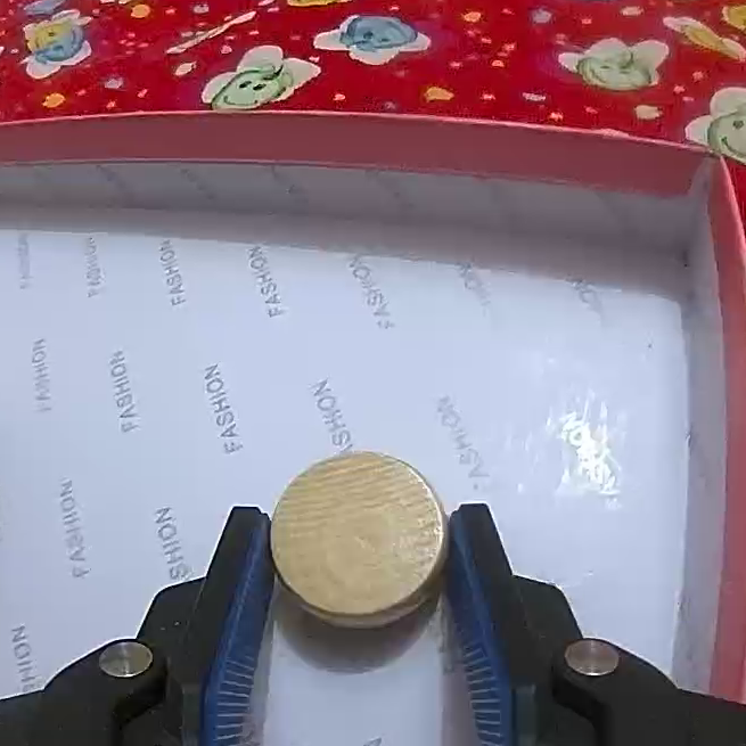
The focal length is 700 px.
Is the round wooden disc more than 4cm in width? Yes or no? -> no
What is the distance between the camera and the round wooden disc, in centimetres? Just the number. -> 11.6
